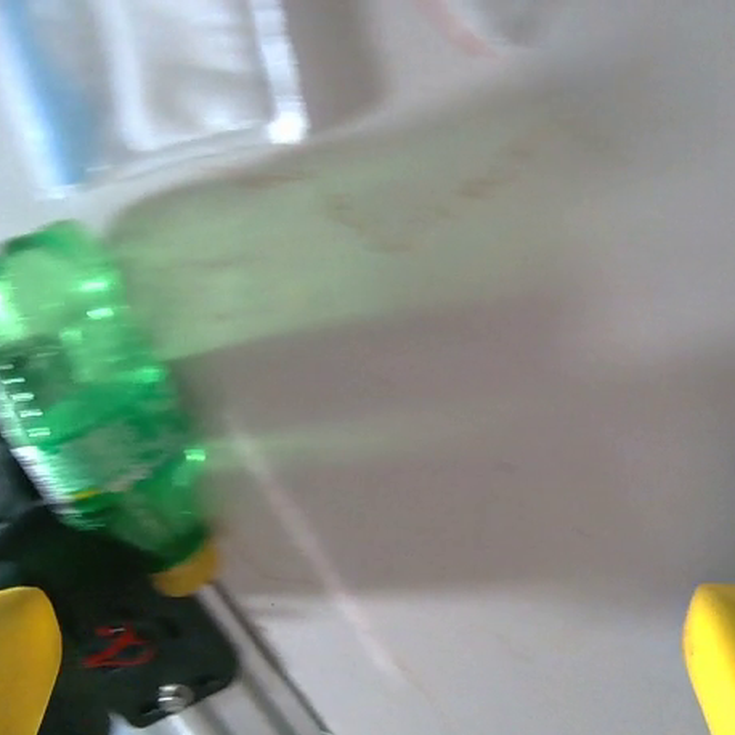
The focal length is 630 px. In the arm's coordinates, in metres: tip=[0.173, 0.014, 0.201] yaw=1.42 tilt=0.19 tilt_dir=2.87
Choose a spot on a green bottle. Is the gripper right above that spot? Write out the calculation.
Green bottle: at (81, 397)
Spot straight below the gripper: (357, 354)
Offset right in the image ≈ -0.100 m
Offset up in the image ≈ -0.003 m
Image right, in the arm's axes = (cos(yaw), sin(yaw)) = (cos(1.42), sin(1.42)) = (0.150, 0.989)
Image up, in the arm's axes = (-sin(yaw), cos(yaw)) = (-0.989, 0.150)
Move = offset right * image right + offset up * image up = -0.100 * (0.150, 0.989) + (-0.003) * (-0.989, 0.150) = (-0.012, -0.099) m
New position = tip + move = (0.173, 0.014) + (-0.012, -0.099) = (0.161, -0.085) m
Length of the move = sqrt((-0.012)^2 + (-0.099)^2) = 0.100 m
Lined up (within 0.02 m)? 0.100 >= 0.02, so no
